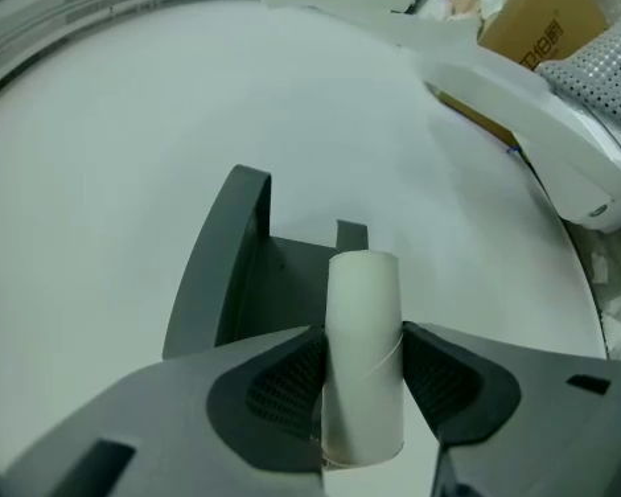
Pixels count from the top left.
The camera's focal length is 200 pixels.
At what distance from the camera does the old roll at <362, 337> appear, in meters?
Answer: Approximately 0.089 m.
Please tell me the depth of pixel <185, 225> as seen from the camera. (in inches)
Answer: Approximately 7.7 in.
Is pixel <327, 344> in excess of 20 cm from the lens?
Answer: No.
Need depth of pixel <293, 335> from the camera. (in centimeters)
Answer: Approximately 8.8 cm.
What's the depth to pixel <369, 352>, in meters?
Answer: Approximately 0.087 m.
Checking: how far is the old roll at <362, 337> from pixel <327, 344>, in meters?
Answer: Approximately 0.020 m.
